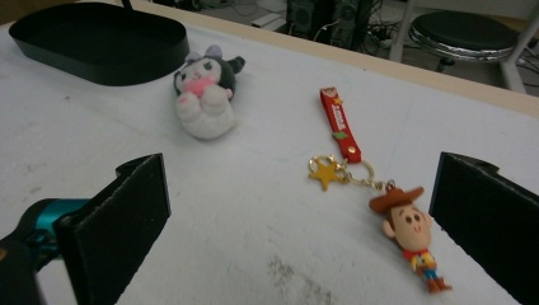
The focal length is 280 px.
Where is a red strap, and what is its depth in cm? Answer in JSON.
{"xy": [341, 125], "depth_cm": 28.4}
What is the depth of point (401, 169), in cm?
25.0
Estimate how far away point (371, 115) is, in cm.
30.6
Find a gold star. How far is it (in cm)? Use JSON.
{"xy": [326, 172], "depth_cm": 24.4}
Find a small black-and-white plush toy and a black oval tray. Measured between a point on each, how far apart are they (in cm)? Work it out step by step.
Small black-and-white plush toy: pixel (204, 95), depth ~ 24.5 cm
Black oval tray: pixel (95, 67), depth ~ 33.8 cm
Offset in the image plane ~ 16.5 cm
Depth offset = 33.8 - 24.5 = 9.3 cm
Distance = sqrt(offset in the image plane**2 + depth offset**2) = sqrt(16.5**2 + 9.3**2) = 18.9 cm
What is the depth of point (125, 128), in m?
0.293
